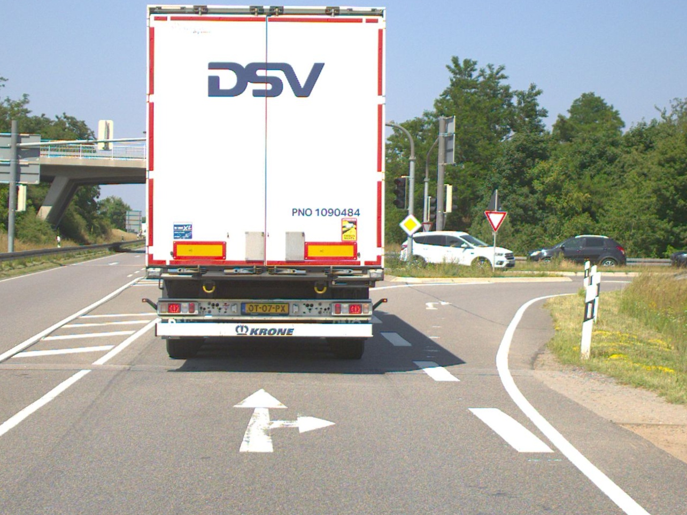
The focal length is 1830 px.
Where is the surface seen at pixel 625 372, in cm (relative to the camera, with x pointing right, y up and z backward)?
(312, -126, -2030)

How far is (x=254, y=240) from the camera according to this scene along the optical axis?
64.8ft

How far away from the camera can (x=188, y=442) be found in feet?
43.8

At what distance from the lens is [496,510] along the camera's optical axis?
1030 centimetres

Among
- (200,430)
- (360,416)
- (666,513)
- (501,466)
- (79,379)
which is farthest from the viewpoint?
(79,379)

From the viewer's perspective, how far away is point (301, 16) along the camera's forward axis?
63.6 feet

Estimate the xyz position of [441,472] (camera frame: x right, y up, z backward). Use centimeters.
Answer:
(63, -137, -1177)

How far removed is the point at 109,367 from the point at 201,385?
69.3 inches

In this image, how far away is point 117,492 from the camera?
421 inches

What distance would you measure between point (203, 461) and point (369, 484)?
1.53 m

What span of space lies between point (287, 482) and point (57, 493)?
4.68 ft

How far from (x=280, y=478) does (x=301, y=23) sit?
8886mm

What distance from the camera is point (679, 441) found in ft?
47.5

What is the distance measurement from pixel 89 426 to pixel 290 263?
5323mm

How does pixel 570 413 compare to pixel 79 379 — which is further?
pixel 79 379

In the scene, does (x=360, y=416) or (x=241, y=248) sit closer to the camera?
(x=360, y=416)

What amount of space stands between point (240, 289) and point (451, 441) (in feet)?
26.6

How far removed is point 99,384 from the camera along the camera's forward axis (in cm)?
1804

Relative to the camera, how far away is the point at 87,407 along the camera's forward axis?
1571cm

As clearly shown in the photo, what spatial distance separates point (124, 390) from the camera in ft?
57.0

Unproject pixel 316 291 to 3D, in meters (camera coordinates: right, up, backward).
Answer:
(-0.32, -0.40, -21.42)

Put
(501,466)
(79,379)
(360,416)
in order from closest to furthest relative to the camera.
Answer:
(501,466), (360,416), (79,379)

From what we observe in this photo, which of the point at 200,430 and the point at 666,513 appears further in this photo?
the point at 200,430
